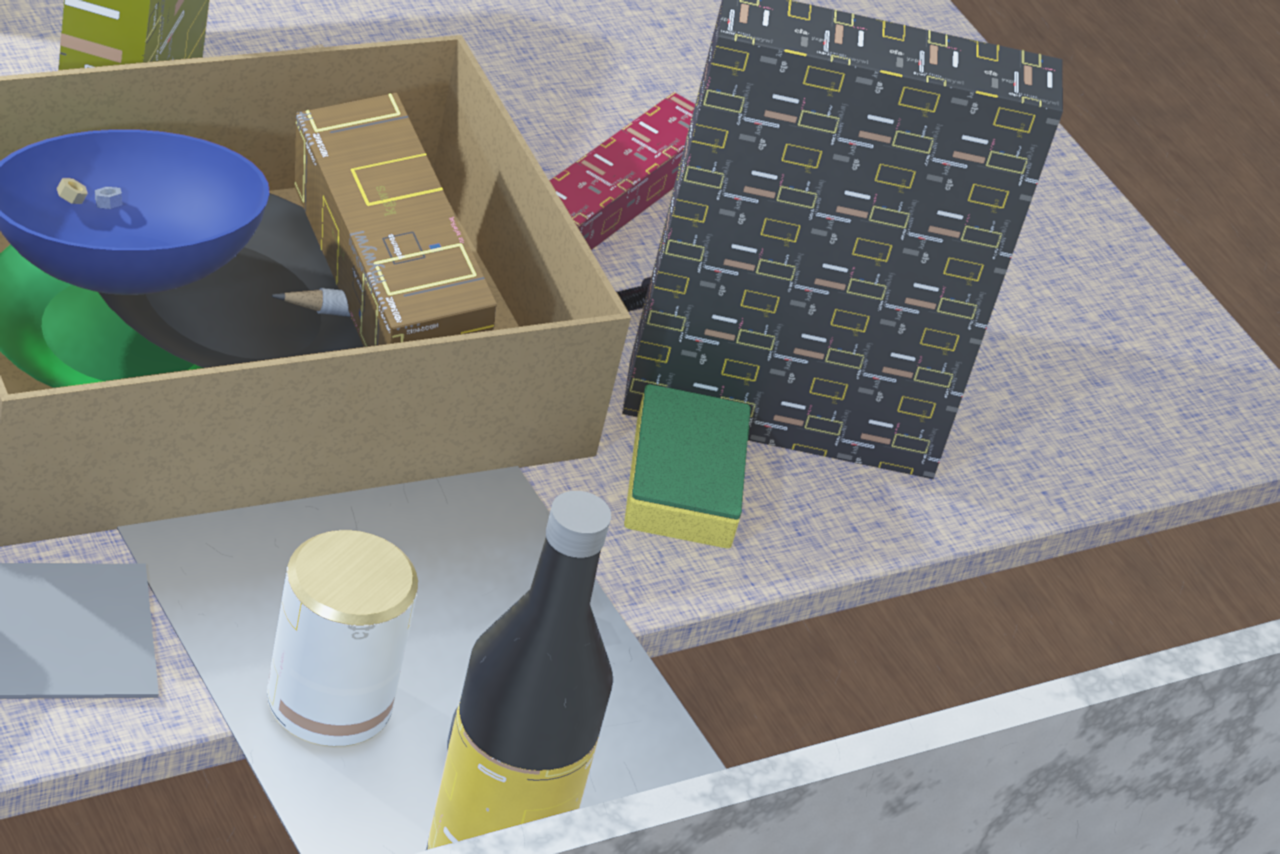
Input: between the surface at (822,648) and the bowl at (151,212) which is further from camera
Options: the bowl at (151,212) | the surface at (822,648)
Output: the surface at (822,648)
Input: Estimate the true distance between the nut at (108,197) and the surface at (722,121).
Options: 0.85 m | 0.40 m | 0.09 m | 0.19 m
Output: 0.40 m
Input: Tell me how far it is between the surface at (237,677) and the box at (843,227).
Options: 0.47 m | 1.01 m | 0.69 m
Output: 0.47 m
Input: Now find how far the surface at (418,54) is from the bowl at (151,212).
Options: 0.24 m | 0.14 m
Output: 0.24 m
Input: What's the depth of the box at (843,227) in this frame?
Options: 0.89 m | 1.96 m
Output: 1.96 m
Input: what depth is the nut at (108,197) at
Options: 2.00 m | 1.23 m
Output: 2.00 m
